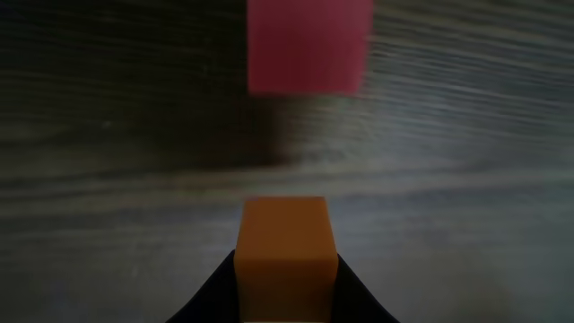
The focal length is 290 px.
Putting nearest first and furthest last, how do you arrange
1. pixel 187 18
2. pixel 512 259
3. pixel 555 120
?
1. pixel 187 18
2. pixel 555 120
3. pixel 512 259

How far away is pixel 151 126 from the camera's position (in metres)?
0.121

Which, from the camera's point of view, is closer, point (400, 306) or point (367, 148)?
point (367, 148)

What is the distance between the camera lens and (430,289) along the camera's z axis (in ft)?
0.563

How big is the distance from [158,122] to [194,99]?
1.9cm

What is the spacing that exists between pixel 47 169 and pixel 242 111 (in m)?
0.090

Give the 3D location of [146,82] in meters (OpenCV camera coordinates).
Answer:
(-0.052, -0.031, 0.113)

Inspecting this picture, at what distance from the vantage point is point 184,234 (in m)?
0.145

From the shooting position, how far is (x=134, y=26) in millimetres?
105

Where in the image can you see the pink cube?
(308, 45)

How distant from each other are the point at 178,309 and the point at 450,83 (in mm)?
126

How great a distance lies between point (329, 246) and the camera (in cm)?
7.7

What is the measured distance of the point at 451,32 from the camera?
0.111 meters

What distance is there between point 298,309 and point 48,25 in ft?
0.419

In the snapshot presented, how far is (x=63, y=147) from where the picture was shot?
123 millimetres

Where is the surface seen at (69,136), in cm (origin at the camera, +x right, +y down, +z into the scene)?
(-8.9, -1.1, 12.1)

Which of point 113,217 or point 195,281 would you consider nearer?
point 113,217

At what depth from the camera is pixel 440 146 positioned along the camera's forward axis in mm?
132
